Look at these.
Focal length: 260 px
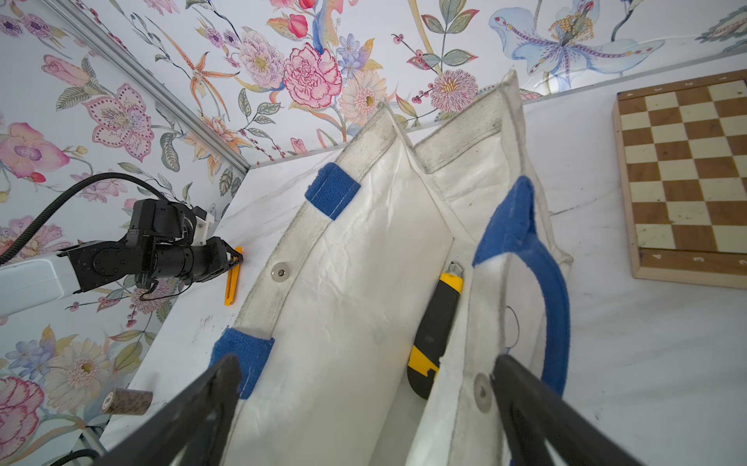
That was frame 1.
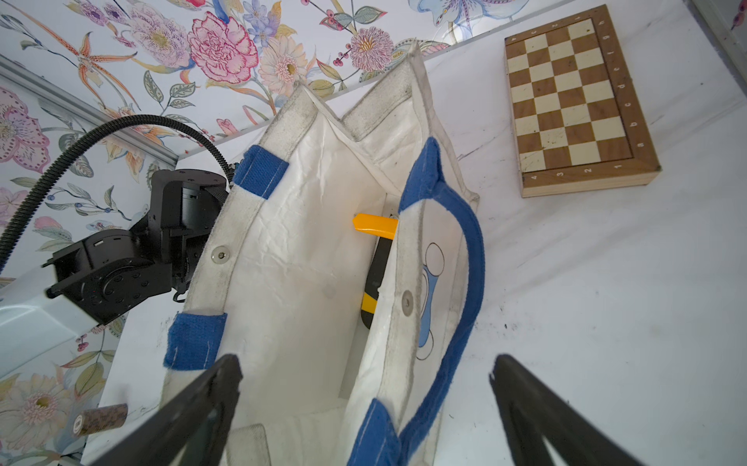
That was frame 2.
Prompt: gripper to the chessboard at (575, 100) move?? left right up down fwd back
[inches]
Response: It's 10.2 inches right, 2.8 inches up and 11.6 inches forward.

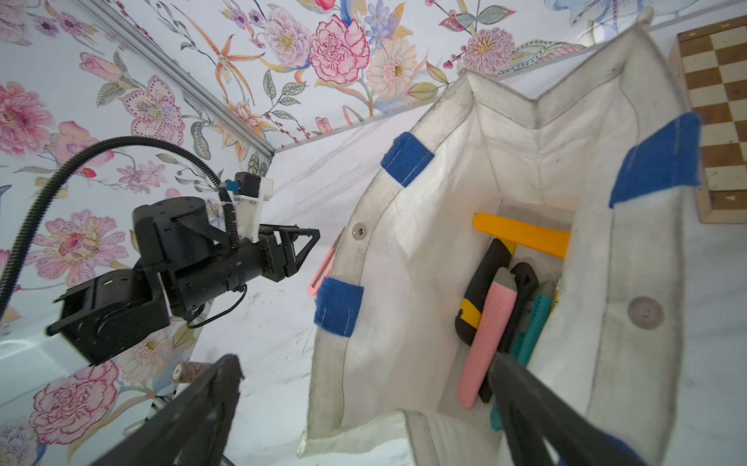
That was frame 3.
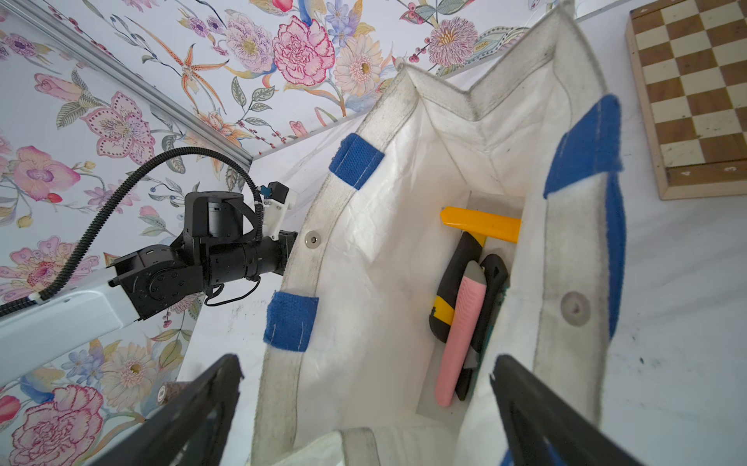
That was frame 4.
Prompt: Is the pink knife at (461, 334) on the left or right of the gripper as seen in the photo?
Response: Right, I think.

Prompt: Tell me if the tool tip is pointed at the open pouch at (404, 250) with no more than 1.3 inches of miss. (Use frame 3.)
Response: Nope.

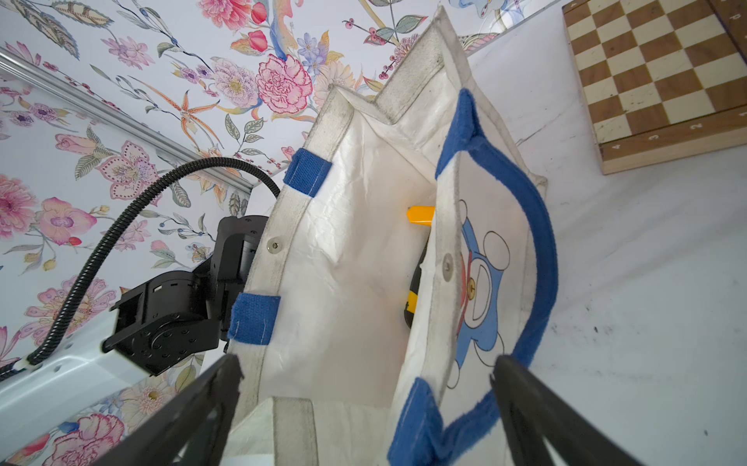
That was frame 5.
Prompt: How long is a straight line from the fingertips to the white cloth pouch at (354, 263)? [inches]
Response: The gap is 8.5 inches.

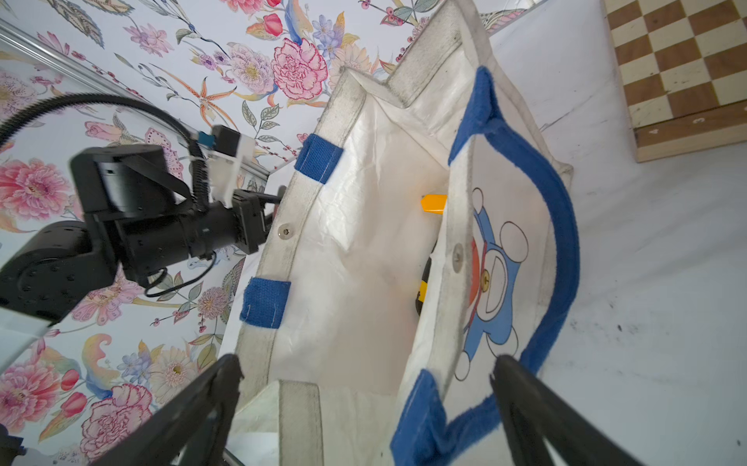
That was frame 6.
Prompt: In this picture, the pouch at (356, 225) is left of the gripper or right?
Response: The pouch at (356, 225)? left.

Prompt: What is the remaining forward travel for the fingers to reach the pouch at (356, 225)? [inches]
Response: I'd say 7.7 inches.

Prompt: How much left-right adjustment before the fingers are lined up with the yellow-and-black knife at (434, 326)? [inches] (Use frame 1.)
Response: I'd say 3.3 inches right.

